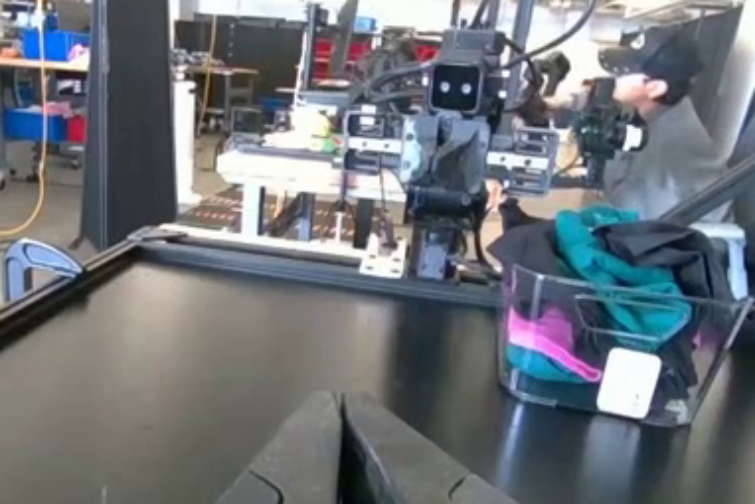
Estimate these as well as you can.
How far into the scene is the metal clamp @ (32, 255), counting from the camera, in mm? Just the number.
695

wondering how long the white label @ (629, 378) is
Measure in mm. Just the number.
51

